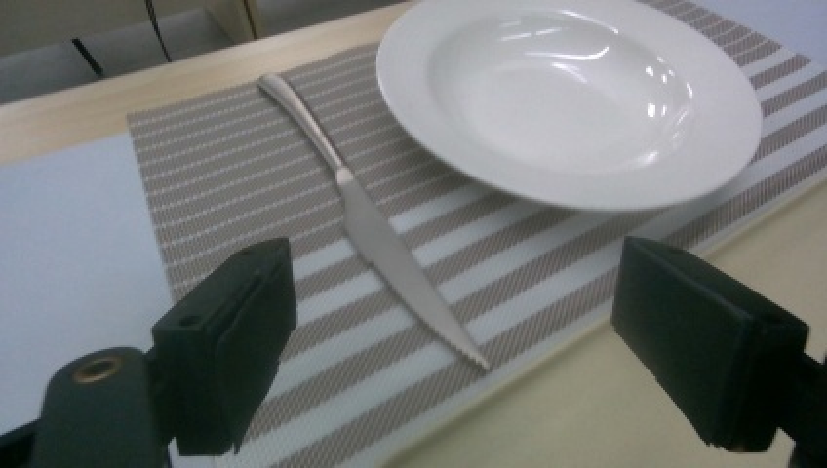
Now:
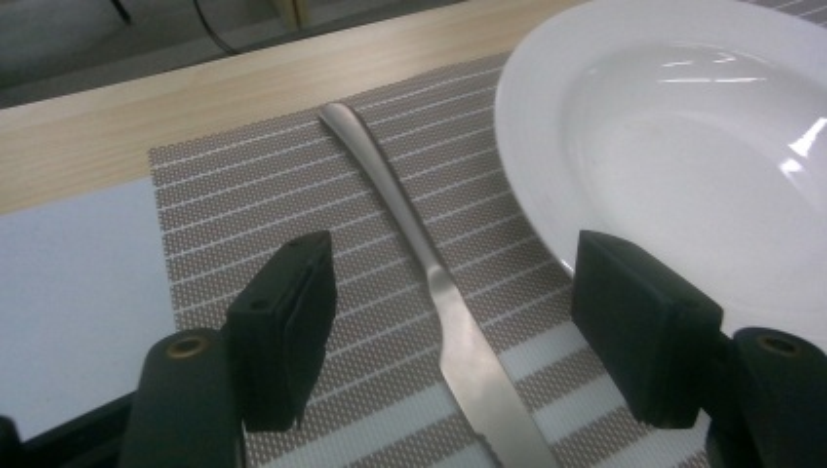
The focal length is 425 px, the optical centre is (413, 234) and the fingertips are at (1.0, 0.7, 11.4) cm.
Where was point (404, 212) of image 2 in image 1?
[321, 140]
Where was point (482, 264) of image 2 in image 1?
[379, 167]
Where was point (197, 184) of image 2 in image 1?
[166, 133]
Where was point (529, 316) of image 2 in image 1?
[413, 194]
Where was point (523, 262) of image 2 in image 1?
[409, 163]
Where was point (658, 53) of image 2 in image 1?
[494, 20]
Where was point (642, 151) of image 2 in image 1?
[493, 89]
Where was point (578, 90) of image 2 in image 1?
[440, 52]
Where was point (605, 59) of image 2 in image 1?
[458, 31]
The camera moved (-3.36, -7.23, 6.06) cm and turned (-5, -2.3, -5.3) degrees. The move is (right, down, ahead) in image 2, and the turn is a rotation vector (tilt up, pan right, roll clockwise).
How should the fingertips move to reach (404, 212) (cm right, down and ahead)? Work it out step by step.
Same point in image 1: (321, 140)
Lens distortion: small
With the camera's turn undone = (321, 140) rotated by (5, 2.3, 5.3) degrees = (348, 94)
Shift in y = 94 - 212 = -118 px
Pixels from centre = 94 - 234 = -140 px
Depth = (focal length * move down - pixels from centre * move ahead) / shift = (425 * (-7.23) - (-140) * 6.06) / (-118) = (-3072.75 - (-848.4)) / (-118) = -2224.35 / (-118) = 18.9 cm
Right of the camera = (x - centre x) * depth / focal length = (404 - 413) * 18.9 / 425 = -0.4 cm
Down from the camera = (y - centre y) * depth / focal length = (212 - 234) * 18.9 / 425 = -1.0 cm
From the fingertips = (right, down, depth) - fingertips = (-0.4, -1.0, 18.9) - (1.0, 0.7, 11.4) = (-1.4, -1.7, 7.5) cm
Between the fingers? no
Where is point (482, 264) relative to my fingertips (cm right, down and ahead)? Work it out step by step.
Same point in image 1: (379, 167)
Lens distortion: small
With the camera's turn undone = (379, 167) rotated by (5, 2.3, 5.3) degrees = (404, 126)
Shift in y = 126 - 264 = -138 px
Pixels from centre = 126 - 234 = -108 px
Depth = (focal length * move down - pixels from centre * move ahead) / shift = (425 * (-7.23) - (-108) * 6.06) / (-138) = (-3072.75 - (-654.48)) / (-138) = -2418.27 / (-138) = 17.5 cm
Right of the camera = (x - centre x) * depth / focal length = (482 - 413) * 17.5 / 425 = 2.8 cm
Down from the camera = (y - centre y) * depth / focal length = (264 - 234) * 17.5 / 425 = 1.2 cm
From the fingertips = (right, down, depth) - fingertips = (2.8, 1.2, 17.5) - (1.0, 0.7, 11.4) = (1.8, 0.5, 6.1) cm
Between the fingers? no
